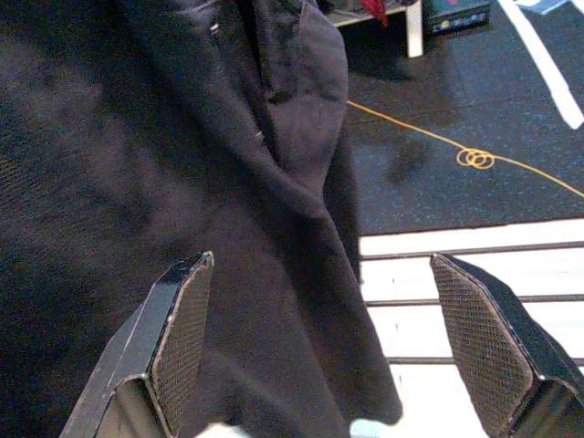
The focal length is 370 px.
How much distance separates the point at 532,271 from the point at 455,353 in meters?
0.82

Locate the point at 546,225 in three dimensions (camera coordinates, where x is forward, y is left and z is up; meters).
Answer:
(0.819, -0.563, -0.025)

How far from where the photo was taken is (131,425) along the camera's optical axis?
0.07 meters

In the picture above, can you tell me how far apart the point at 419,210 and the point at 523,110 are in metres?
0.41

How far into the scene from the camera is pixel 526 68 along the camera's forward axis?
1.08 meters

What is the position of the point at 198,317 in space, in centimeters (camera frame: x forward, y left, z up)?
(9.5, 2.4, -2.6)

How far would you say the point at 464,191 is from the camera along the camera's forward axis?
3.005ft

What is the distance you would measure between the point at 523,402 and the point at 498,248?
858 millimetres

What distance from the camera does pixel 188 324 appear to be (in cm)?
8.6

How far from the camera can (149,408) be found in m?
0.07

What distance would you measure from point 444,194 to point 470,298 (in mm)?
904

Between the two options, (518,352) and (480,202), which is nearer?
(518,352)

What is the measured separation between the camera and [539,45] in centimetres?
112.4

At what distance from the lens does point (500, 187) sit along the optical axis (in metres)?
0.89

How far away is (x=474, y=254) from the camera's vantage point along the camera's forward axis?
0.83 meters

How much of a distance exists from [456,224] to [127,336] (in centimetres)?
90.5

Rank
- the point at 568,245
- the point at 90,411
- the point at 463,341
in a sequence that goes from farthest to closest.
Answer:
the point at 568,245, the point at 463,341, the point at 90,411

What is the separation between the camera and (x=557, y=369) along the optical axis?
0.216ft

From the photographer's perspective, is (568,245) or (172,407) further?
(568,245)

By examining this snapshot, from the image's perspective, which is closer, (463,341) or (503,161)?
(463,341)

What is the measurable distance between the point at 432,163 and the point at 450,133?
0.12 metres

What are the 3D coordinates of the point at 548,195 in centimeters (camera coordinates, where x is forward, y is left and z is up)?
(85.3, -59.3, 4.4)

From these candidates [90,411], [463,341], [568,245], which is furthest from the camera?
[568,245]
